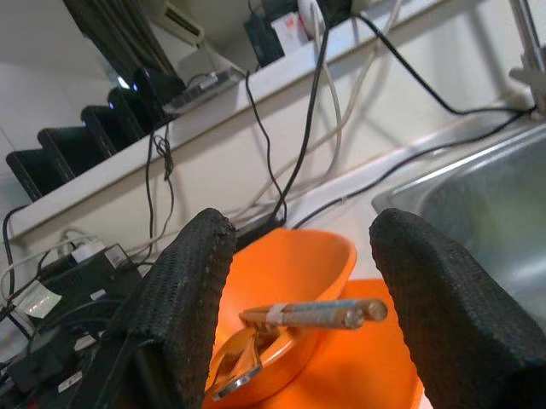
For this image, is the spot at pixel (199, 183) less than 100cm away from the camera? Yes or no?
yes

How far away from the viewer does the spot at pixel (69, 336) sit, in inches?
It's about 15.9in away.

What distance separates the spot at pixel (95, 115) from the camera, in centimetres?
Estimated at 64.2cm.

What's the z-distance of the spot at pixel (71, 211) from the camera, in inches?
That's 25.7in.

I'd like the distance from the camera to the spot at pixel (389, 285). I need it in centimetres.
Maybe 9.3cm.

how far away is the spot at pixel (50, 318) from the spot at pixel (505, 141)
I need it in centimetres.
Around 70.3cm.

